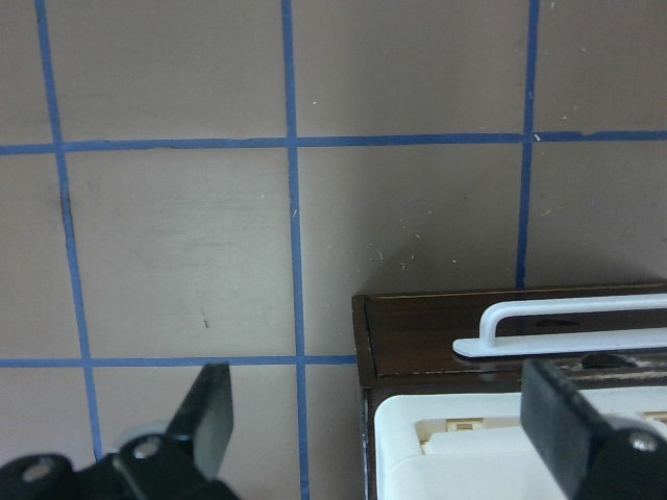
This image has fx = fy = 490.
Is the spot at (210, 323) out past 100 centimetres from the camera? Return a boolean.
false

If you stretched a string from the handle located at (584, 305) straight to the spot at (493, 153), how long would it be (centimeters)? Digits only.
19.2

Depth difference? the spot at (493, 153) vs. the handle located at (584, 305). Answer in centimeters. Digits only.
12.9

